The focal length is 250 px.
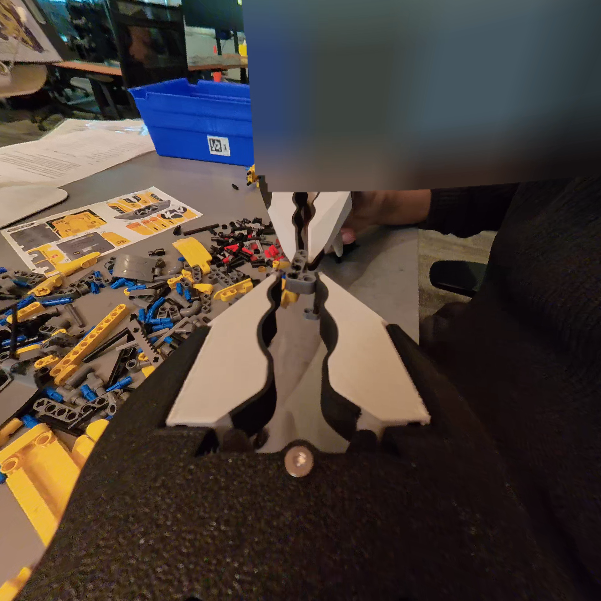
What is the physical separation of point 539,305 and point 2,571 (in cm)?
35.0

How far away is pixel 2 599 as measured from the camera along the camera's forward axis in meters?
0.107

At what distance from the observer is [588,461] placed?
0.477 ft

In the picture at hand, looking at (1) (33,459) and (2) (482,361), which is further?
(2) (482,361)

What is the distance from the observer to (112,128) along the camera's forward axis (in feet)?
1.973

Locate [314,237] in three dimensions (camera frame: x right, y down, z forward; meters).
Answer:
(0.009, -0.041, 0.162)

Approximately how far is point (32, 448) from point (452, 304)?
485 millimetres

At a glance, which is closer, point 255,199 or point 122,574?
point 122,574

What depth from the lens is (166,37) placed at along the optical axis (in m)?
1.572

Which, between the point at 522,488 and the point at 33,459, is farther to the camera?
the point at 522,488

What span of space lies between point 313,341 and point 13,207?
436mm

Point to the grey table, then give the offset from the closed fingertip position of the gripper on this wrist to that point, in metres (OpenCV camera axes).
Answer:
(201, 182), offset (-0.171, -0.190, 0.284)

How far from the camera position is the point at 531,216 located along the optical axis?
21.4 centimetres

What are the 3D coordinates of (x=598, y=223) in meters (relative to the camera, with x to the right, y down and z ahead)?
(0.190, -0.049, 0.161)

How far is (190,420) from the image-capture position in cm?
6.3

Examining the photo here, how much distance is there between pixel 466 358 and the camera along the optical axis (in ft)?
0.804

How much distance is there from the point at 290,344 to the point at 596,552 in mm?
208

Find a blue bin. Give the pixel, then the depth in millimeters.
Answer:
(195, 120), 449 millimeters

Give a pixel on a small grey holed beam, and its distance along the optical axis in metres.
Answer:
(300, 276), 0.131 metres

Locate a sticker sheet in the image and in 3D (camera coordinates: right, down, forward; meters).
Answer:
(97, 224), at (-0.260, -0.098, 0.324)

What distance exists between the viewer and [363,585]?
0.124 feet
